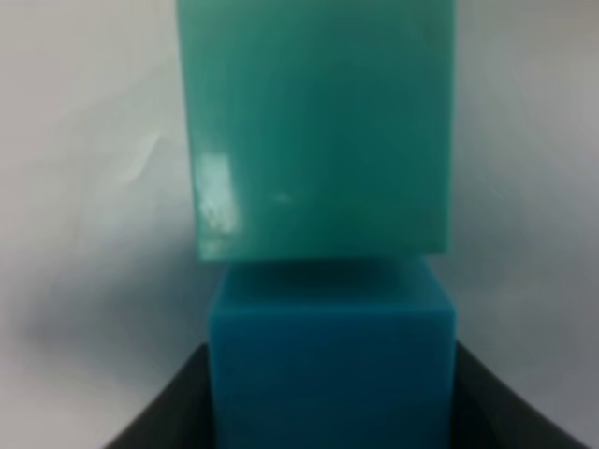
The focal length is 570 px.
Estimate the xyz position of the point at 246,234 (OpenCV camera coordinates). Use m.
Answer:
(-0.009, 0.002, 0.096)

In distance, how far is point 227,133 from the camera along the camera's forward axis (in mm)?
93

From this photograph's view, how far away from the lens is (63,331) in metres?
0.14

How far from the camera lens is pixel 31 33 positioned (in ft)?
0.42

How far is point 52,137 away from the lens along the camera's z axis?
131 mm

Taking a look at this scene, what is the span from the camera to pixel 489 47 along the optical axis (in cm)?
13.0

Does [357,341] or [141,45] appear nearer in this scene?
[357,341]

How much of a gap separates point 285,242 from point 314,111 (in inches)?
0.87

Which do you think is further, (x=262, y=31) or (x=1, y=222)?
(x=1, y=222)

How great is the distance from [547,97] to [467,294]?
0.164 feet

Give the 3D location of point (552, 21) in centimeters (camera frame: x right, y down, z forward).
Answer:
(5.6, -4.6, 12.9)

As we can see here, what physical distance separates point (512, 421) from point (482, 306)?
0.04 m

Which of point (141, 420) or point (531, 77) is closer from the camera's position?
point (141, 420)

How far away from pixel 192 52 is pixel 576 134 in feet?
0.30

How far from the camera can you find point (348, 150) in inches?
3.63

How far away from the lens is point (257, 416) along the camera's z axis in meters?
0.10

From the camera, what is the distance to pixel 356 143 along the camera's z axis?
92mm
